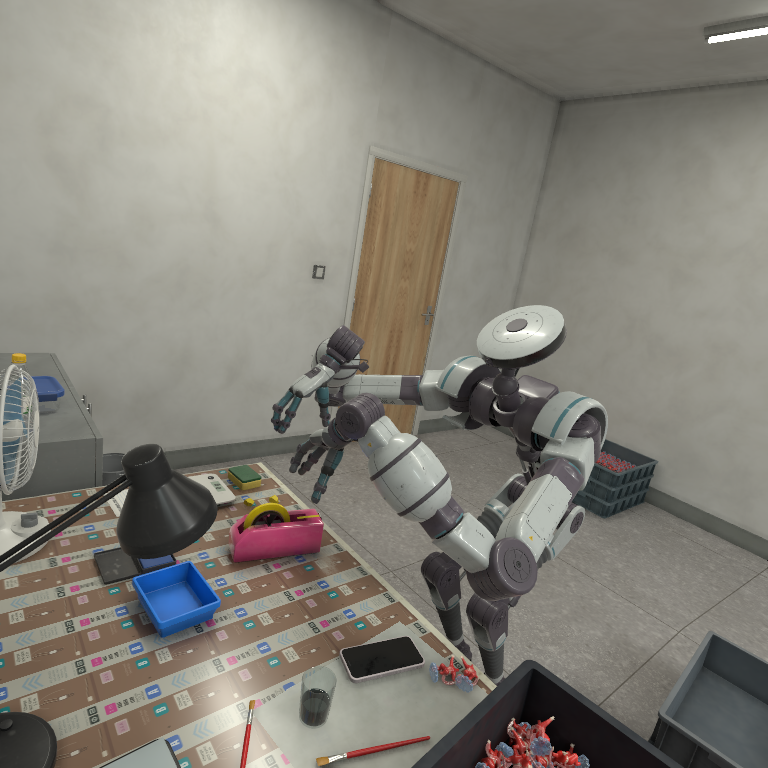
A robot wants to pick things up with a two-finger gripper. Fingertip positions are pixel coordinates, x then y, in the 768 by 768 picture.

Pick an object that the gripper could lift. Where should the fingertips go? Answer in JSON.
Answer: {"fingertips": [[432, 665], [455, 690]]}

